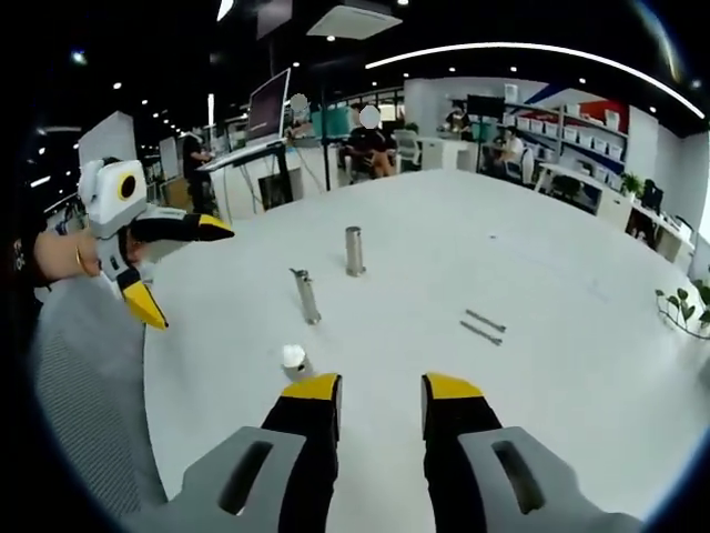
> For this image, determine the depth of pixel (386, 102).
465.9 cm
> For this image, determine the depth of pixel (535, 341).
20.3 cm
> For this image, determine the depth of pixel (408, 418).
15.7 cm
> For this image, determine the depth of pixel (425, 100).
464.0 cm
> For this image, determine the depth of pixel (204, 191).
270.9 cm
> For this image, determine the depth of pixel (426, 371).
19.3 cm
